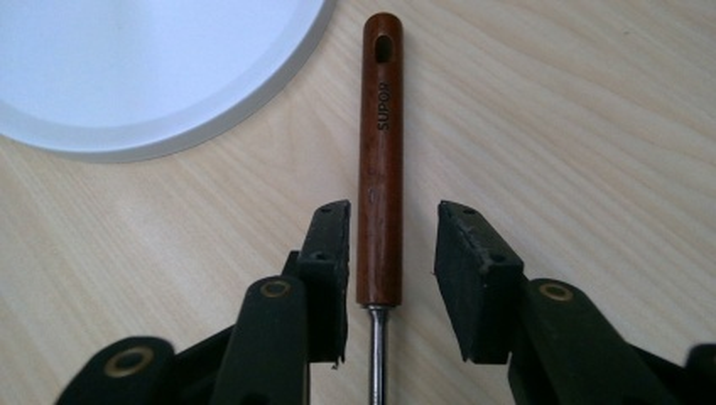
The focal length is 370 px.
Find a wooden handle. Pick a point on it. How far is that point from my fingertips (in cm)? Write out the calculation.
Where the fingertips would meet: pixel (386, 230), depth ≈ 11.2 cm
Wooden handle: pixel (380, 97), depth ≈ 14.8 cm
Forward = object depth - fingertip depth = 14.8 - 11.2 = 3.6 cm
Right of the fingertips ≈ 0.1 cm
Down from the fingertips ≈ -5.1 cm
Straight-line distance = √(forward² + right² + down²) = √(3.6² + 0.1² + (-5.1)²) = 6.2 cm
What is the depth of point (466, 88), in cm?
16.6
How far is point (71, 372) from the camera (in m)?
0.150
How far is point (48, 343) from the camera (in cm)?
15.3
